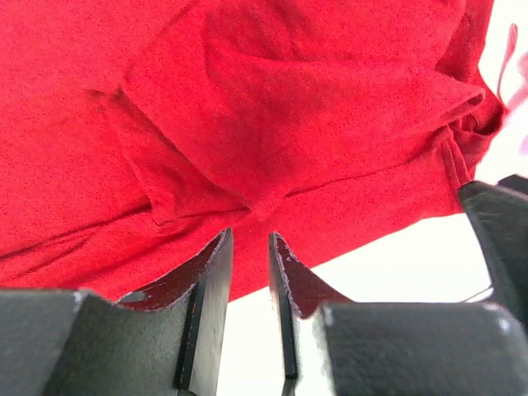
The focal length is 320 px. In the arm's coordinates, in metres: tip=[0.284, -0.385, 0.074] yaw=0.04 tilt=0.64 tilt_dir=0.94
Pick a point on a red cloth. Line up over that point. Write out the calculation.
Red cloth: at (328, 124)
Where the gripper would land: (215, 197)
Error right in the picture ≈ 0.067 m
Error up in the picture ≈ 0.041 m
Picture right, in the arm's axes = (cos(yaw), sin(yaw)) = (cos(0.04), sin(0.04)) = (0.999, 0.040)
Picture up, in the arm's axes = (-sin(yaw), cos(yaw)) = (-0.040, 0.999)
Move = error right × picture right + error up × picture up = 0.067 × (0.999, 0.040) + 0.041 × (-0.040, 0.999) = (0.065, 0.044) m
Target = tip + move = (0.284, -0.385) + (0.065, 0.044) = (0.349, -0.341) m
Distance to move = √(0.065² + 0.044²) = 0.078 m
Lined up before the move (within 0.02 m)? 0.078 ≥ 0.02, so no
